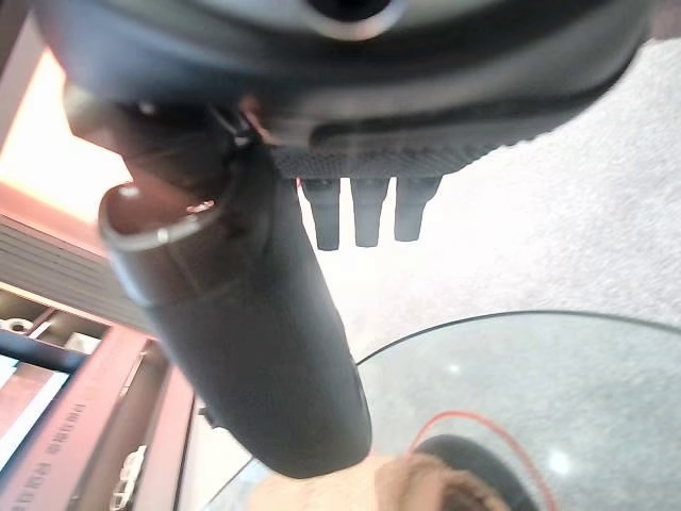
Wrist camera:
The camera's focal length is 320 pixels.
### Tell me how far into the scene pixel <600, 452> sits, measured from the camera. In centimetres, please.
It's about 14 cm away.

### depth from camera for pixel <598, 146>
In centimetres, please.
62 cm or so.

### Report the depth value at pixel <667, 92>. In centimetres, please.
Close to 54 cm.

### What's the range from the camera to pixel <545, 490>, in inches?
I'd say 6 in.

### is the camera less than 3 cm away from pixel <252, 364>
no

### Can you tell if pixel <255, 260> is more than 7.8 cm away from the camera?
no

